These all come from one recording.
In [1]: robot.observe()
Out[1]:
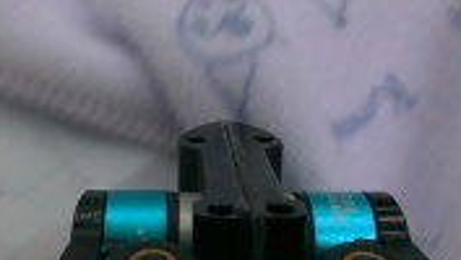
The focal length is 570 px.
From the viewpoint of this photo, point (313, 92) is 11.2 cm away.
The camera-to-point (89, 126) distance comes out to 9.8 cm.
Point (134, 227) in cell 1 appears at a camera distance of 7.9 cm.
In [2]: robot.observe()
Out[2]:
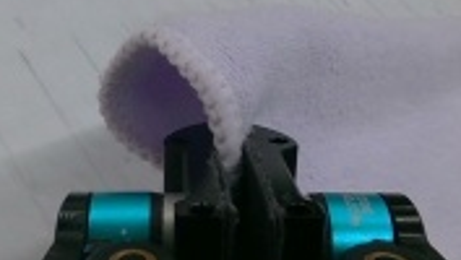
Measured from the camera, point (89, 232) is 8.2 cm away.
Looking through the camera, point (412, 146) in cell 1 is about 11.5 cm away.
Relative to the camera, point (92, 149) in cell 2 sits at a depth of 16.1 cm.
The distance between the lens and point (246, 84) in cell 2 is 12.9 cm.
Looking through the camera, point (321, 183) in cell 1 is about 10.1 cm away.
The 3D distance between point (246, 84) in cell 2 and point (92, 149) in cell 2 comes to 5.6 cm.
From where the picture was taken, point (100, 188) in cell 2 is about 15.3 cm away.
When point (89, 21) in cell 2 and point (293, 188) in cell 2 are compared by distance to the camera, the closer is point (293, 188) in cell 2.
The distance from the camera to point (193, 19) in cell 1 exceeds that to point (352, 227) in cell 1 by 2.9 cm.
